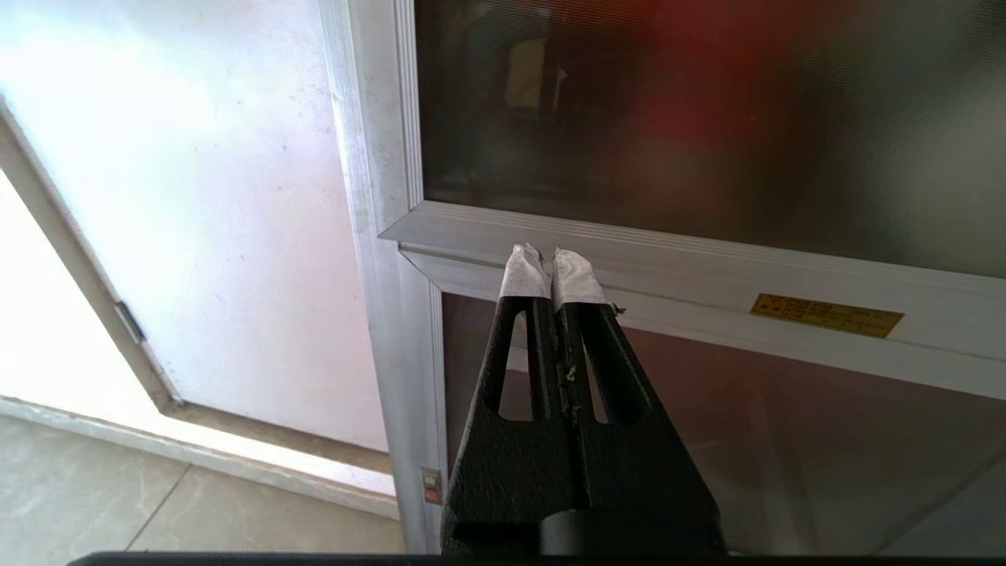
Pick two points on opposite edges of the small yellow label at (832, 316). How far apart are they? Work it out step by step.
True span ≈ 8.6 cm
Edge pixels: (753, 305), (895, 326)
Apparent span = √((895 − 753)² + (326 − 305)²) = 144 px
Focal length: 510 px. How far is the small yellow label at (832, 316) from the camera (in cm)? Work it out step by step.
Depth = focal length × true span / apparent span = 510 × 8.6 / 144 = 30.5 cm
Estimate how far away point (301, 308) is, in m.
0.789
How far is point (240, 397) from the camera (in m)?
1.015
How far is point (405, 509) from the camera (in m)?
0.651
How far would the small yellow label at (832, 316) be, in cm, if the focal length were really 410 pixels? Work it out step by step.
Depth = focal length × true span / apparent span = 410 × 8.6 / 144 = 24.5 cm
